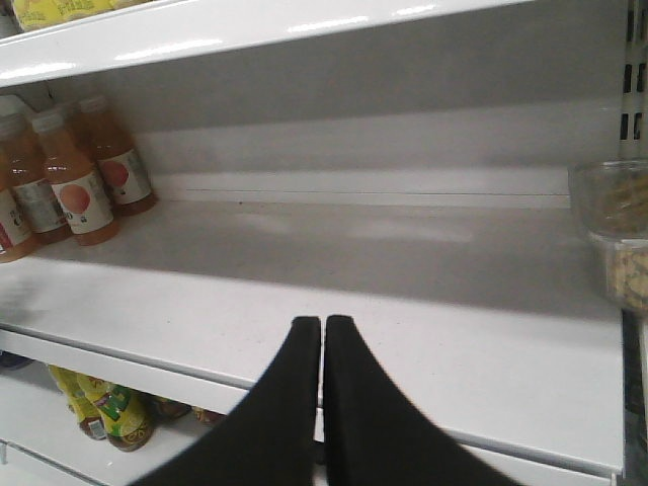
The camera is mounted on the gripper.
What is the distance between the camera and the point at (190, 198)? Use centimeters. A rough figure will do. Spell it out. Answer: eighty-seven centimetres
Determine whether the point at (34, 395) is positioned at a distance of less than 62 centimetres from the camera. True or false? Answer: false
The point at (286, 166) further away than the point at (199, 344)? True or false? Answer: true
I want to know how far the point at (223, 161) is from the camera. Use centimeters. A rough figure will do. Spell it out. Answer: seventy-nine centimetres
